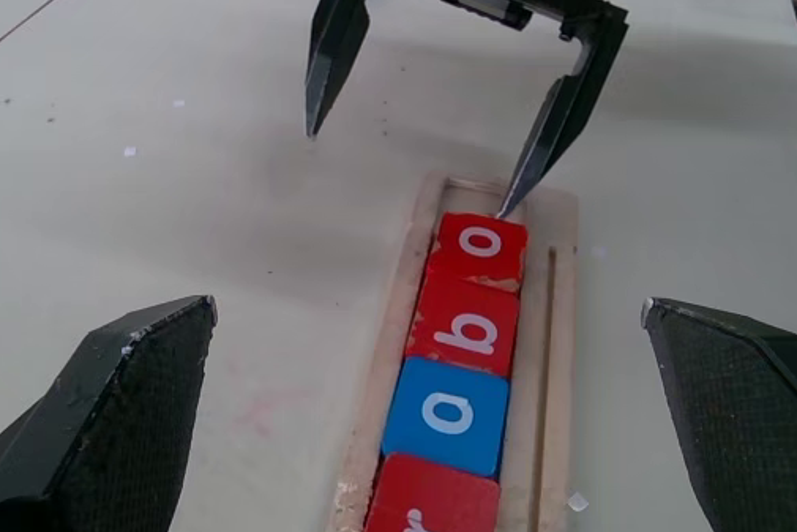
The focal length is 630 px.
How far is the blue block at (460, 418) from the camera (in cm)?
17.4
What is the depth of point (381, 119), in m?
0.272
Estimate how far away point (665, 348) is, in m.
0.099
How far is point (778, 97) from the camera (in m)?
0.301
